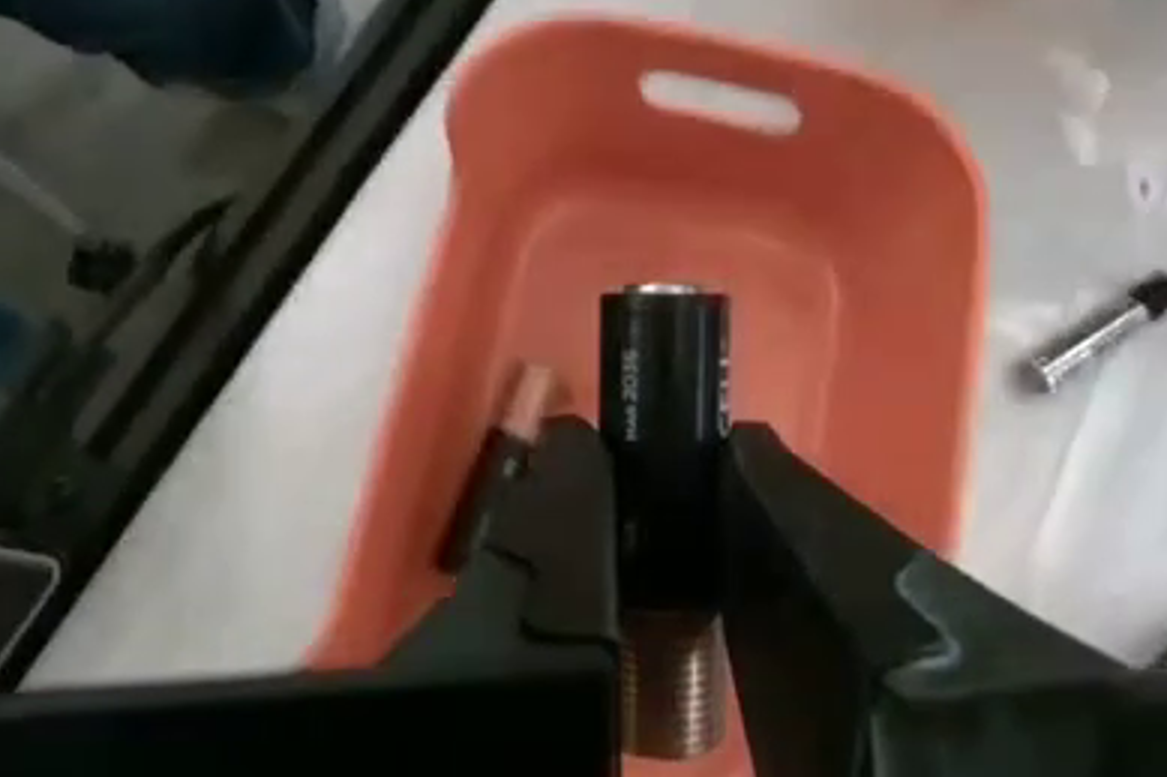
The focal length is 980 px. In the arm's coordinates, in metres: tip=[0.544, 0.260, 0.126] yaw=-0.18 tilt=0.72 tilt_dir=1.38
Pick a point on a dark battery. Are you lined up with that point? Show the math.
Dark battery: at (649, 394)
Spot straight below the gripper: (638, 588)
Offset right in the picture: about -0.005 m
Offset up in the picture: about 0.006 m
Picture right, in the arm's axes = (cos(yaw), sin(yaw)) = (cos(-0.18), sin(-0.18)) = (0.984, -0.179)
Picture up, in the arm's axes = (-sin(yaw), cos(yaw)) = (0.179, 0.984)
Move = offset right * picture right + offset up * picture up = -0.005 * (0.984, -0.179) + 0.006 * (0.179, 0.984) = (-0.004, 0.007) m
Goal = tip + move = (0.544, 0.260) + (-0.004, 0.007) = (0.540, 0.267) m
Distance to move = sqrt((-0.004)^2 + 0.007^2) = 0.008 m
Lined up (within 0.02 m)? 0.008 < 0.02, so yes
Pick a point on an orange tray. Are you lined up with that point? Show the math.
Orange tray: at (901, 202)
Spot straight below the gripper: (638, 588)
Offset right in the picture: about 0.053 m
Offset up in the picture: about 0.075 m
Picture right, in the arm's axes = (cos(yaw), sin(yaw)) = (cos(-0.18), sin(-0.18)) = (0.984, -0.179)
Picture up, in the arm's axes = (-sin(yaw), cos(yaw)) = (0.179, 0.984)
Move = offset right * picture right + offset up * picture up = 0.053 * (0.984, -0.179) + 0.075 * (0.179, 0.984) = (0.066, 0.064) m
Goal = tip + move = (0.544, 0.260) + (0.066, 0.064) = (0.610, 0.324) m
Distance to move = sqrt(0.066^2 + 0.064^2) = 0.092 m
Lined up (within 0.02 m)? 0.092 >= 0.02, so no
